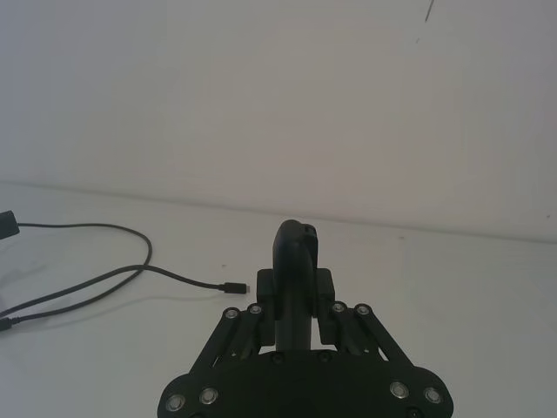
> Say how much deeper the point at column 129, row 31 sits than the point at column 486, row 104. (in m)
0.076
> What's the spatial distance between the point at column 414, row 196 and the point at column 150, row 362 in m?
0.395
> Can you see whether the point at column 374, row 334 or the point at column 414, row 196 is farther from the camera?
point at column 414, row 196
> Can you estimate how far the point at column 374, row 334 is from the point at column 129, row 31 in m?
0.522
